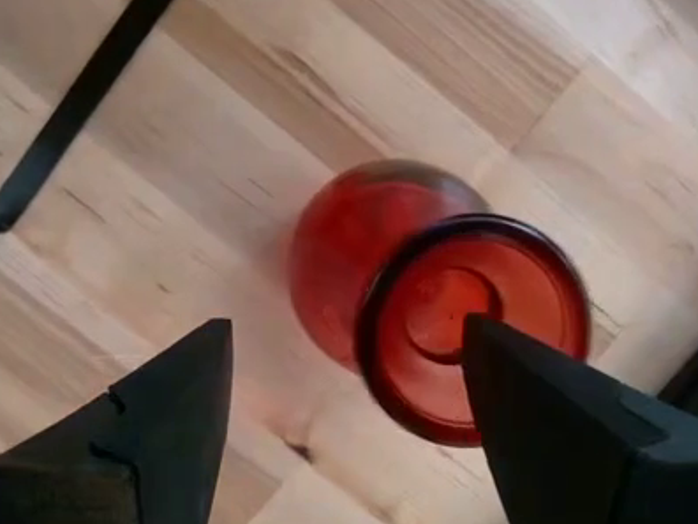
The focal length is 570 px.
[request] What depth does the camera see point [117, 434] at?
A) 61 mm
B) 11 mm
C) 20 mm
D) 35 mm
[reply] A) 61 mm
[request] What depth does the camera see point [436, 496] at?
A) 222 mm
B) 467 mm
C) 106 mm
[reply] A) 222 mm
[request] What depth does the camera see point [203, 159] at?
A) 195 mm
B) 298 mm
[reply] A) 195 mm
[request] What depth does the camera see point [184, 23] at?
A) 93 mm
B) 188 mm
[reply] B) 188 mm
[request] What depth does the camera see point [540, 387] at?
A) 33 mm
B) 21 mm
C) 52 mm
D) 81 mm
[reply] D) 81 mm
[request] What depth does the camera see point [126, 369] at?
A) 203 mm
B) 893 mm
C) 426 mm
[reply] A) 203 mm
